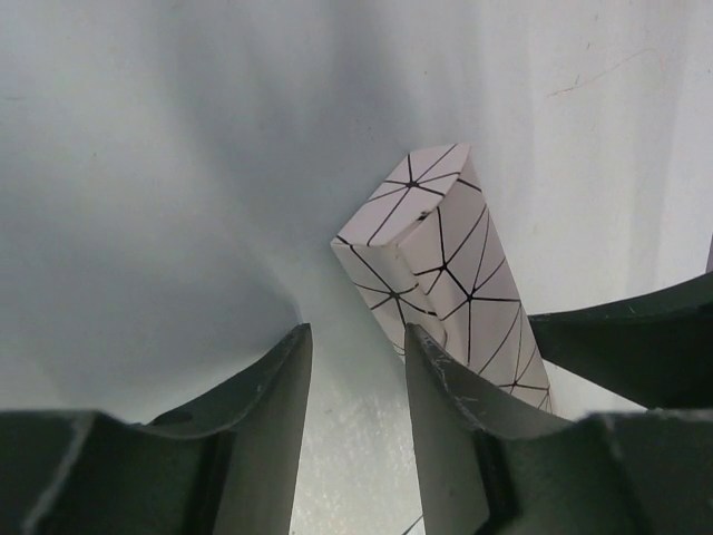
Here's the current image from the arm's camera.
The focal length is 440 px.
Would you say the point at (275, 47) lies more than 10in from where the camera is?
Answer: no
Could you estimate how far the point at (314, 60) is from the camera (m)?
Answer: 0.131
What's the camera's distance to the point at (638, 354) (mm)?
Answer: 179
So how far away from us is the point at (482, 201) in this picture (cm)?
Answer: 15.4
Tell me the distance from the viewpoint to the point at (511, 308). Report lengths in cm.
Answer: 17.6
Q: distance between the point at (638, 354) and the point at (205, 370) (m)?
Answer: 0.170
